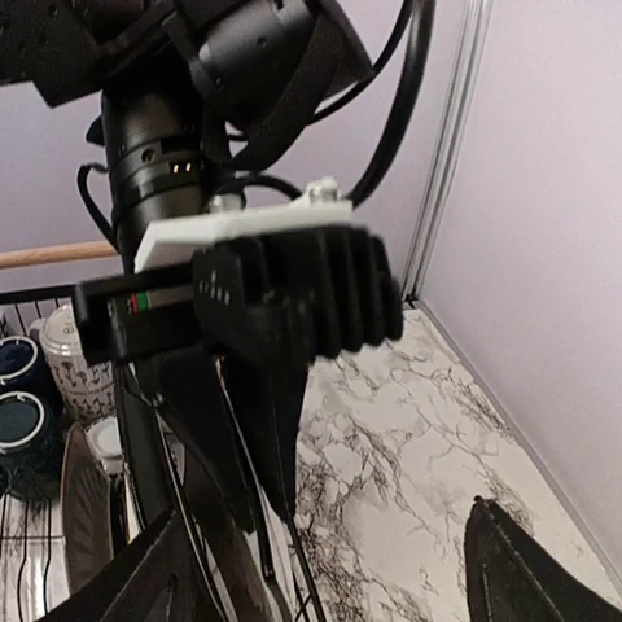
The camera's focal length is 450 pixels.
Is the dark teal mug at <20, 430> within 21 in of the gripper's fingertips, taking the shortest straight path? Answer yes or no. -> Yes
Measured directly from the gripper's fingertips, is the white floral mug at <86, 388> more than 7 in away? Answer yes or no. -> Yes
